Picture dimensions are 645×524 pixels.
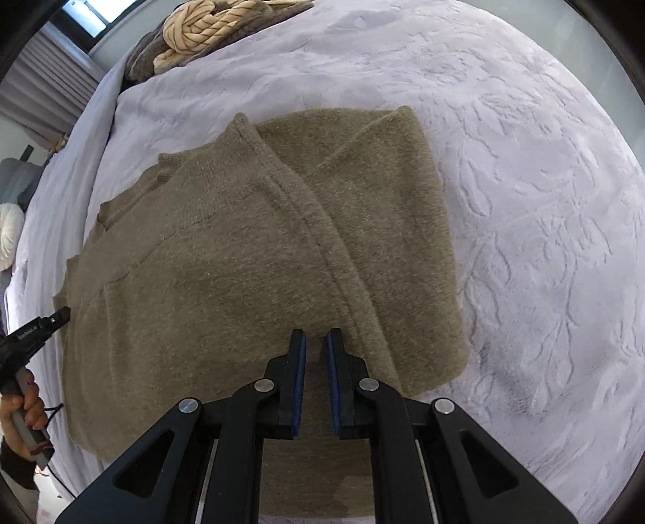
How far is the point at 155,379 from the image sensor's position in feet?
0.47

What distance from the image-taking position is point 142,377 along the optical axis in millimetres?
146

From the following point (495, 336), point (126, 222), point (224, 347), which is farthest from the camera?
point (126, 222)

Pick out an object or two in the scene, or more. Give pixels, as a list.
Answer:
- round pillow [8,233]
- bed cover [544,201]

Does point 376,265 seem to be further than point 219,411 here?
Yes

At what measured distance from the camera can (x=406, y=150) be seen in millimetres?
128

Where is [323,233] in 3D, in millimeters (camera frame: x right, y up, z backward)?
(3, 22, -133)

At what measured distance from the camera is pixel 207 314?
142 mm

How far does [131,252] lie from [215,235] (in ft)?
0.34

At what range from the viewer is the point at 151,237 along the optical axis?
0.17 metres

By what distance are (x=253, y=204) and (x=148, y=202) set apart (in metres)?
0.13

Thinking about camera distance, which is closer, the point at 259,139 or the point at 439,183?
the point at 439,183

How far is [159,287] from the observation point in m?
0.16

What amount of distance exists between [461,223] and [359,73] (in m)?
0.15

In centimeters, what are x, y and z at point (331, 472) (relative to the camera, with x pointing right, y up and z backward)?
(0.8, -10.9, -10.4)

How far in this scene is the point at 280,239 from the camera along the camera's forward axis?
13.9 cm

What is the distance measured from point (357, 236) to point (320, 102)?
4.42 inches

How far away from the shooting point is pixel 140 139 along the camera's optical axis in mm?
231
